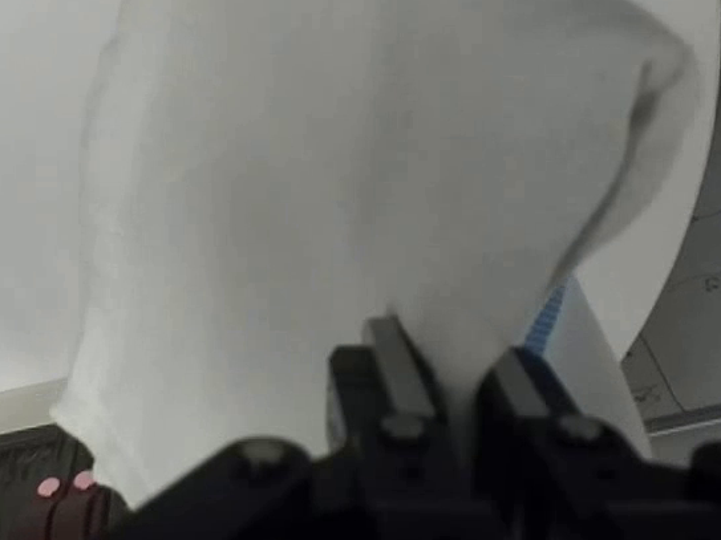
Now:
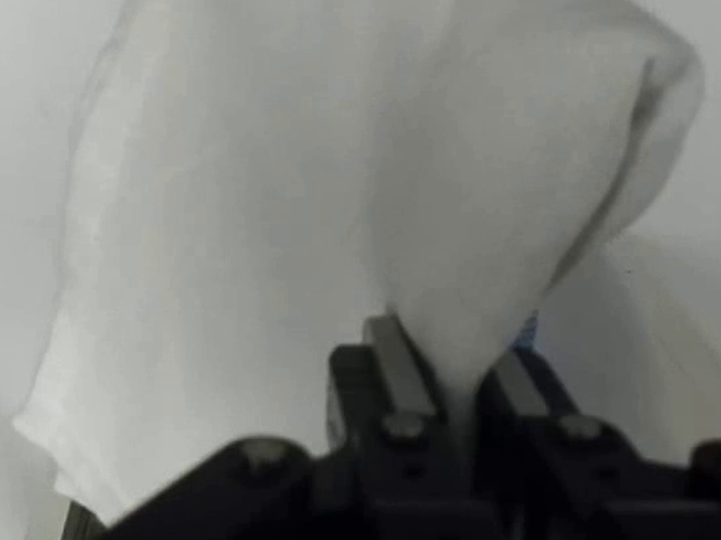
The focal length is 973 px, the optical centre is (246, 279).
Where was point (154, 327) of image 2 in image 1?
moved
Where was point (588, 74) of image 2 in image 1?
moved
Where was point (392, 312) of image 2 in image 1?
moved
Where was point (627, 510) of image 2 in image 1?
on the gripper
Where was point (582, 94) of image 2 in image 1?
moved
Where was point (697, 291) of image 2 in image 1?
hidden
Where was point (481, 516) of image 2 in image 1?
on the gripper
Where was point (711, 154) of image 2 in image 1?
hidden
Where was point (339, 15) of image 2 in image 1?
moved
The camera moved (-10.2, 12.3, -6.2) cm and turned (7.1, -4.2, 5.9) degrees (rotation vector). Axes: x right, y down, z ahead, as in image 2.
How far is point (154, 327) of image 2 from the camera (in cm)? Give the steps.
Match in image 1: it moved, so can't triangulate
Estimated depth ≈ 20.4 cm
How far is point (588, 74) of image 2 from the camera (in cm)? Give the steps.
Match in image 1: it moved, so can't triangulate
Estimated depth ≈ 14.2 cm
